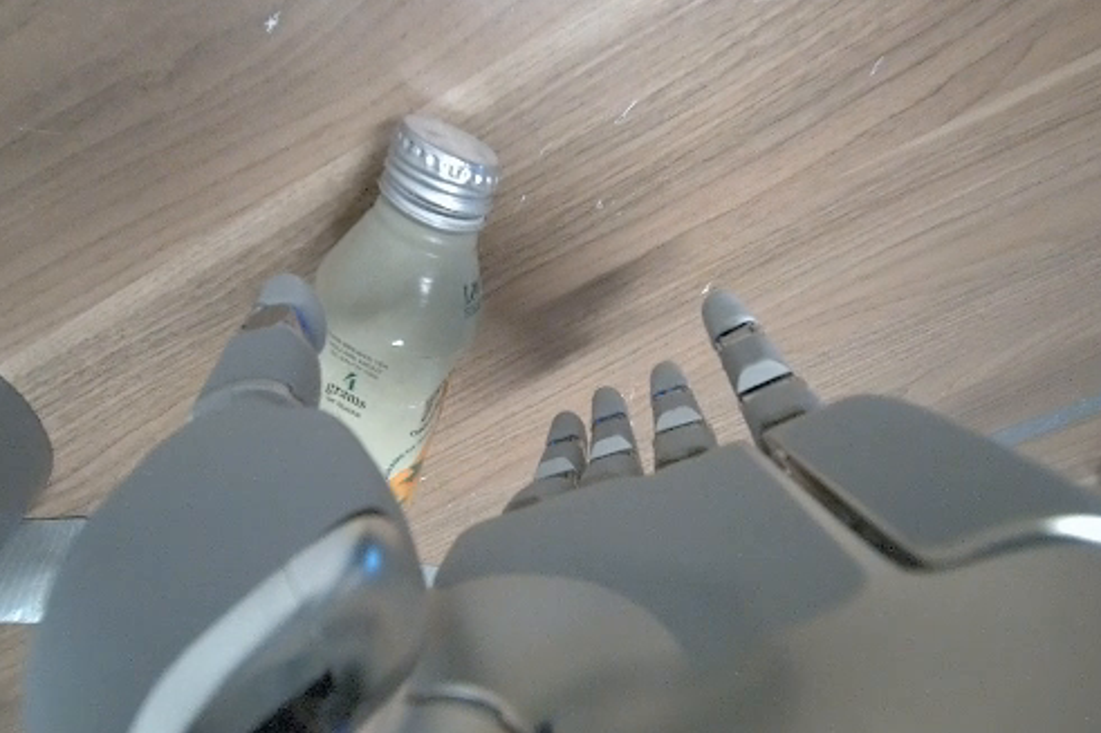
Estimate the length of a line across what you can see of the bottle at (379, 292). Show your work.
Physical size ≈ 5.7 cm
Edges: (319, 269), (473, 330)
Size in pixels = sqrt((473 - 319)^2 + (330 - 269)^2) = 166 px
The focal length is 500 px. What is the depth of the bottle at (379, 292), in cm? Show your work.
Distance = focal length * physical size / size in pixels = 500 * 5.7 / 166 = 17.2 cm
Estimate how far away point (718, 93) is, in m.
0.193
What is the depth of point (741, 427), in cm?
29.8
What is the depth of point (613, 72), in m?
0.184
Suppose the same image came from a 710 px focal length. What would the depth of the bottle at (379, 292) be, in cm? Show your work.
Distance = focal length * physical size / size in pixels = 710 * 5.7 / 166 = 24.4 cm
